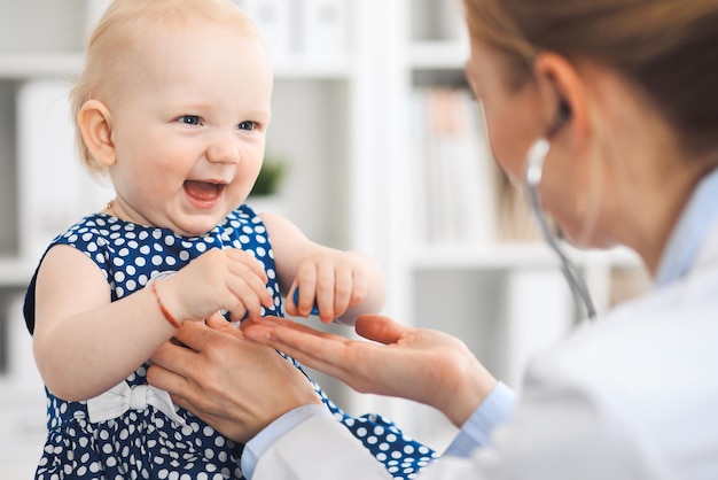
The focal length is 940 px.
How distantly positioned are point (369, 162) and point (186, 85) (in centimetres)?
163

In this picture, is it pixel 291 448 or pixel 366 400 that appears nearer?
pixel 291 448

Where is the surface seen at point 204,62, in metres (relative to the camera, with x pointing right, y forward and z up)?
(-0.17, 1.06, 0.20)

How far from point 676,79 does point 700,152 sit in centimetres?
6

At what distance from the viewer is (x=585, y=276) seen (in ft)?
9.43

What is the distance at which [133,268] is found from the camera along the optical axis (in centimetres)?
107

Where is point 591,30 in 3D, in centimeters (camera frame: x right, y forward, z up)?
(18, 72, 16)

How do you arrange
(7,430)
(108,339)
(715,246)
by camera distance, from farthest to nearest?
(7,430), (108,339), (715,246)

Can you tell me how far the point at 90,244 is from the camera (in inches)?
41.7

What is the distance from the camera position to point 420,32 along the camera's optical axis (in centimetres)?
304

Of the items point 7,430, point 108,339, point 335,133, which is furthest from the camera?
point 335,133

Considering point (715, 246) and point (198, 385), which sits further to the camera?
point (198, 385)

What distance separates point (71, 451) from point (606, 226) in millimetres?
627

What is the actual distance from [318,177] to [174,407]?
201cm

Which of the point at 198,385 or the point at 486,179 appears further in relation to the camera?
the point at 486,179

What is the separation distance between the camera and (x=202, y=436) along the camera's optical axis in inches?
40.9

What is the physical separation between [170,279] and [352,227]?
1743 millimetres

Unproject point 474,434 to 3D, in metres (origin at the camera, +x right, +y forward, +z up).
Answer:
(0.11, 0.92, -0.19)

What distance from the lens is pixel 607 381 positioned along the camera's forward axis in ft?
2.02

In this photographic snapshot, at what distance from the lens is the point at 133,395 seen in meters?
1.04

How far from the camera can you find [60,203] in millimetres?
2490

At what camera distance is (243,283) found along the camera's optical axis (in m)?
0.96

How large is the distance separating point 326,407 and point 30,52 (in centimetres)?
211
